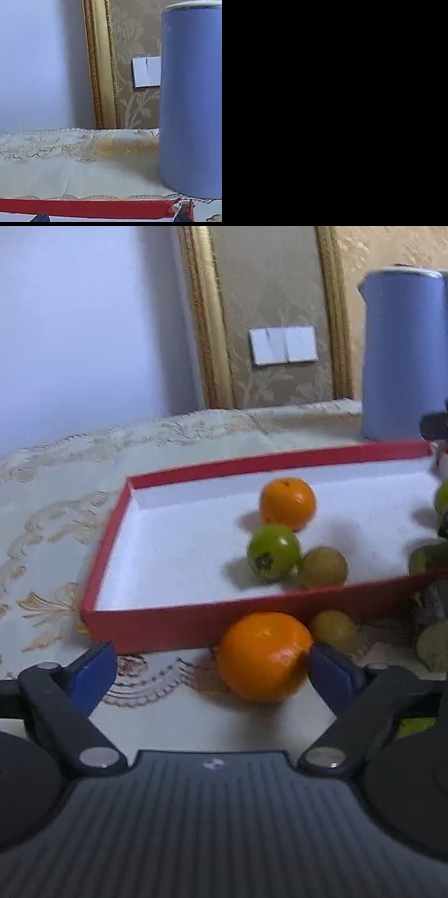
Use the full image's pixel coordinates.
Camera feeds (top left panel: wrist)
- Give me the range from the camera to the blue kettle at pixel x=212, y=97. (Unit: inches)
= 11.3
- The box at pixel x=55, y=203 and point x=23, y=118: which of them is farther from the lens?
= point x=23, y=118
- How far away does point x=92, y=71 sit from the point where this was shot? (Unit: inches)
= 32.7
